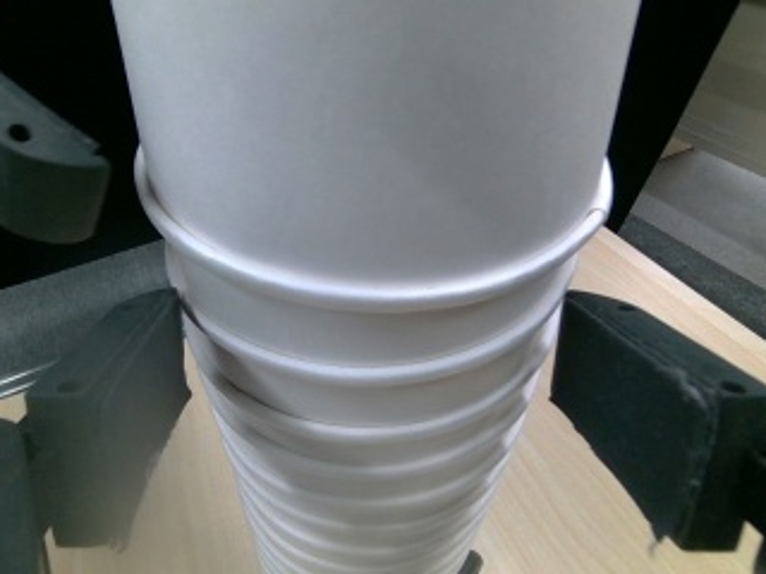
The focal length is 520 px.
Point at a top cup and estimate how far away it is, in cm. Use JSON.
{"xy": [374, 135], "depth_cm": 5.7}
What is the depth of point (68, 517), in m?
0.069
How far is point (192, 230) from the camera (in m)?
0.075
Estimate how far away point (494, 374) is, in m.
0.086
